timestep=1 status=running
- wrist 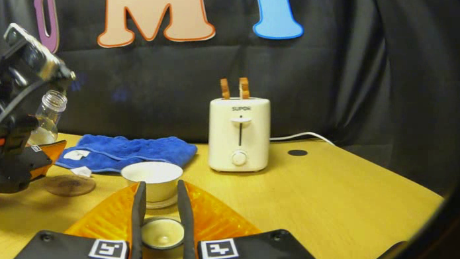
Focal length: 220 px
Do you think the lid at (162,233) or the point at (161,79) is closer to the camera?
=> lid at (162,233)
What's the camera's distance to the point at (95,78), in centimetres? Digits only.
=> 57.0
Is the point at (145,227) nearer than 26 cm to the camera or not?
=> yes
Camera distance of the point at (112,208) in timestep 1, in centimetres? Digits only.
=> 9.8
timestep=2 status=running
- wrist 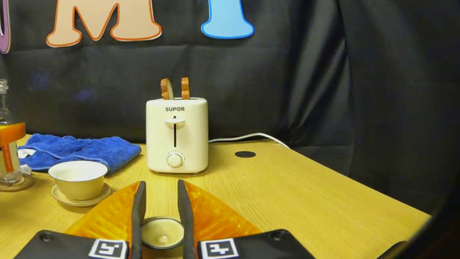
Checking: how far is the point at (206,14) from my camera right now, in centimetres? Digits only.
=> 55.2
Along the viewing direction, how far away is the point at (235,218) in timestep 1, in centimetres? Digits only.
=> 10.5
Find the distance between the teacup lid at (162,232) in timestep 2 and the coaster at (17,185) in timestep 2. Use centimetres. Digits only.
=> 33.2
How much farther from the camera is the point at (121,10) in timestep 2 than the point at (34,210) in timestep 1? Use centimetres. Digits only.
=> 27.8
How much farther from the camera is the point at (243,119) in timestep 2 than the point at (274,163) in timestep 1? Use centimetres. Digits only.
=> 16.0
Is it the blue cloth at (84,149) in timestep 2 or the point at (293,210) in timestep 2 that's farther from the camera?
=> blue cloth at (84,149) in timestep 2
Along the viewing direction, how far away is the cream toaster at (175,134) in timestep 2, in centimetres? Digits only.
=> 39.7
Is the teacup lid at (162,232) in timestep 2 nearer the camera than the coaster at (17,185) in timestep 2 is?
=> yes
